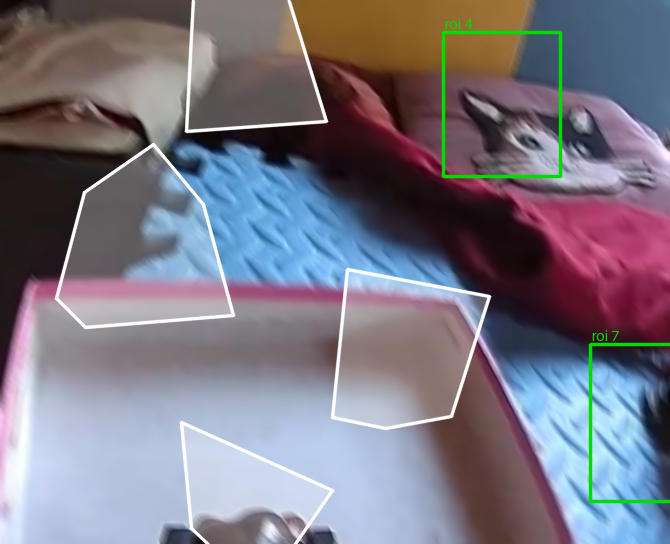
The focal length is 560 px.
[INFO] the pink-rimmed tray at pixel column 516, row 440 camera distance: 20.5 centimetres
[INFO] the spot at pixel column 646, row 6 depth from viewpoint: 83.0 centimetres
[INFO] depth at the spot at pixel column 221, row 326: 22.2 centimetres
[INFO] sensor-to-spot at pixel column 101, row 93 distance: 43.3 centimetres
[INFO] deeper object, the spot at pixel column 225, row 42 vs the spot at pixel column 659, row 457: The spot at pixel column 225, row 42
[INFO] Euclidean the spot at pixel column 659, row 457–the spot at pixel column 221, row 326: 25.1 centimetres
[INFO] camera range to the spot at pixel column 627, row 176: 65.7 centimetres
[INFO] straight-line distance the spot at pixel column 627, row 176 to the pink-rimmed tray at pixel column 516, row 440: 58.3 centimetres
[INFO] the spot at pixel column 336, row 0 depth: 80.1 centimetres
